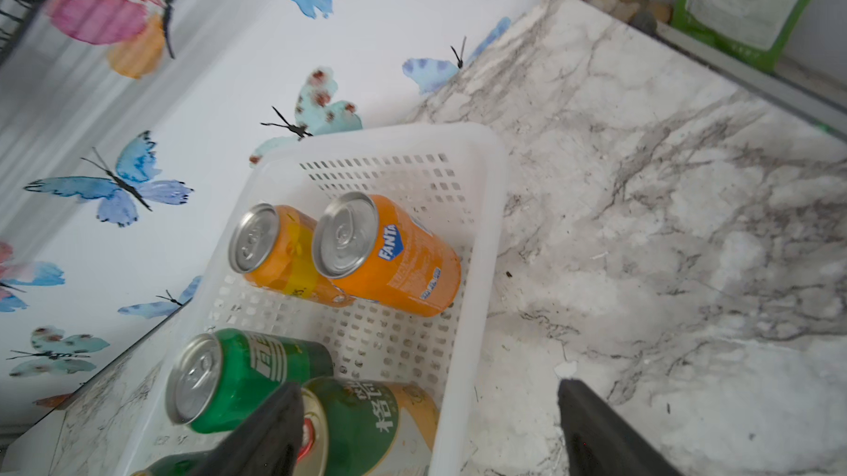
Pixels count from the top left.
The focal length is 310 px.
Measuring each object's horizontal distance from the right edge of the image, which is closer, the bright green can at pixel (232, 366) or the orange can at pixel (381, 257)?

The orange can

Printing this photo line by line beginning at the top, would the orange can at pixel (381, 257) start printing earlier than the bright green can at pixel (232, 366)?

Yes

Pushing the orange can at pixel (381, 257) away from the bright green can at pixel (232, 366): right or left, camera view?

Right

